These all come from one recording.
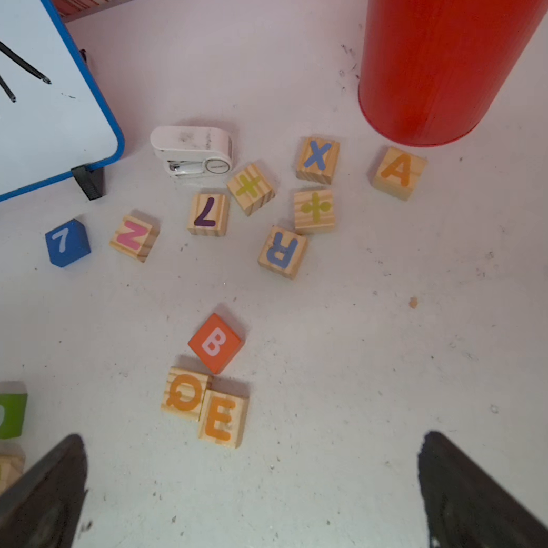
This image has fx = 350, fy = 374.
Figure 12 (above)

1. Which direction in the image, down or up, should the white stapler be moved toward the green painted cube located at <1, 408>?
down
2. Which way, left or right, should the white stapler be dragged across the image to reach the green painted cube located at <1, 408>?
left
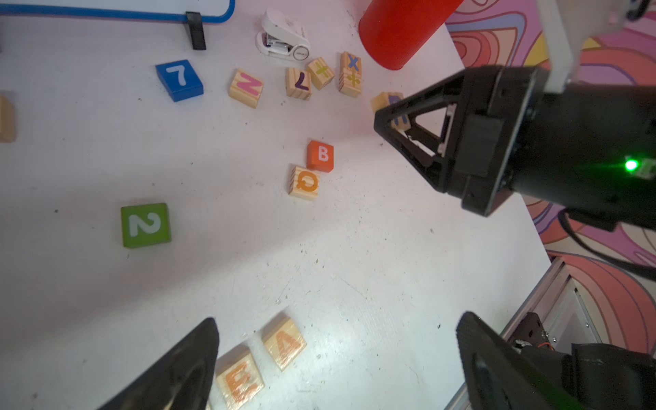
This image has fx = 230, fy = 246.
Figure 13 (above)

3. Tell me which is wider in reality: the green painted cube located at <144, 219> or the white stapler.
the white stapler
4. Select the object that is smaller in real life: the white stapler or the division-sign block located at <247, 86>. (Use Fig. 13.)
the division-sign block
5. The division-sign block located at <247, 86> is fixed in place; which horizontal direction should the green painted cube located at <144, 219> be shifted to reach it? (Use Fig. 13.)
right
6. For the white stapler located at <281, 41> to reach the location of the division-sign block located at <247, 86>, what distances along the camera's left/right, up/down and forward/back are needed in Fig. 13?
3.1 cm left, 6.8 cm down, 3.3 cm back
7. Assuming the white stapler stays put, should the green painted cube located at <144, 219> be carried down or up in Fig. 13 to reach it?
up
